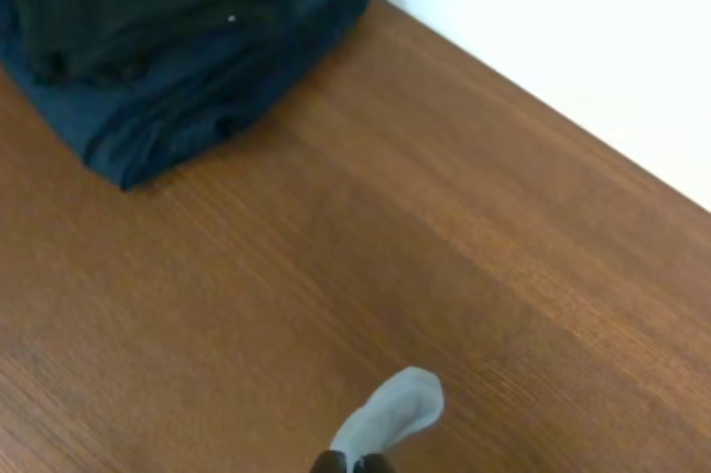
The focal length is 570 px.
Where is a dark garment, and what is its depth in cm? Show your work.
Location: (104, 9)
Edges: (20, 21), (275, 21)
Size in pixels = 275 - 20 = 255 px
Real size ≈ 17.3 cm
Distance from the camera = focal length · real size / size in pixels = 570 · 17.3 / 255 = 38.7 cm
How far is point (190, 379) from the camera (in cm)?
35.0
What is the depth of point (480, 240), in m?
0.396
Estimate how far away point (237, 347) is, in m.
0.359
